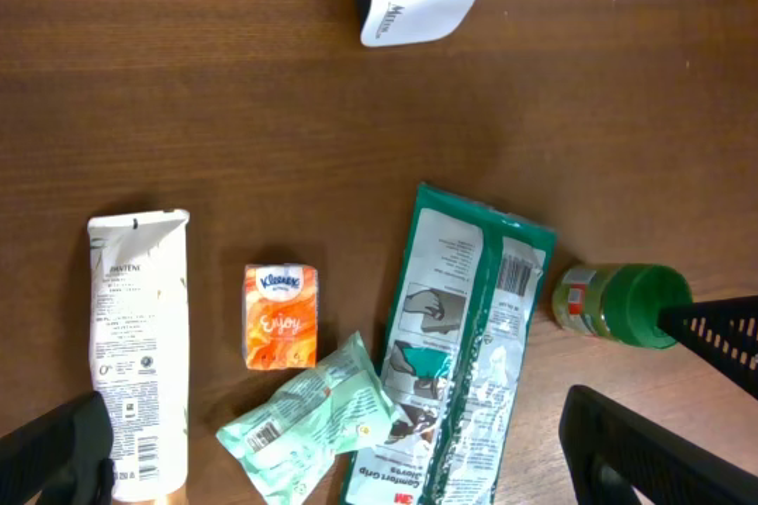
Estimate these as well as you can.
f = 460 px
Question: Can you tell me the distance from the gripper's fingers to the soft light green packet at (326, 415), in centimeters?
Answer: 25.0 cm

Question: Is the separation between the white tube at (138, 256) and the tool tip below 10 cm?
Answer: Nope

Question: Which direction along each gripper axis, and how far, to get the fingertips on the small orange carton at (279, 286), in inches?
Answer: Left by 1.7 in; down by 3.8 in; forward by 8.6 in

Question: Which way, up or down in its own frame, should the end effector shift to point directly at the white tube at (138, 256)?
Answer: Down

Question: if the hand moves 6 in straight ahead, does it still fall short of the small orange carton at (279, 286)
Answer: Yep

